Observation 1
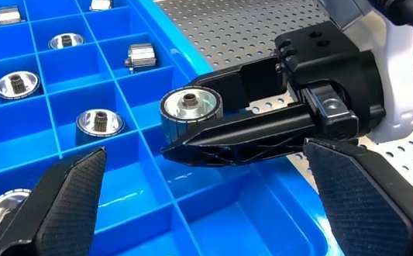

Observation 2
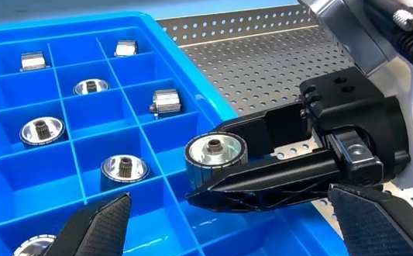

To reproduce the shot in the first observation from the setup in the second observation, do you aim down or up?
down
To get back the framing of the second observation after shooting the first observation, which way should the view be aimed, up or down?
up
